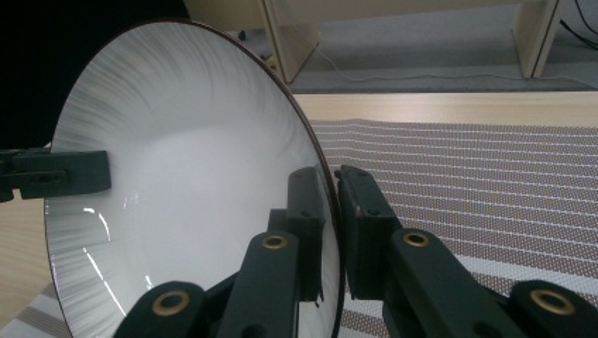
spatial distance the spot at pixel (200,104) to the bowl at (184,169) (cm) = 3.9
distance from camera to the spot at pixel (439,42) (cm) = 177.4
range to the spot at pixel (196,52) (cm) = 13.5
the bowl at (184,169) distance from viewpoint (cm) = 17.0
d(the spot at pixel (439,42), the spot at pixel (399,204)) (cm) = 184.7
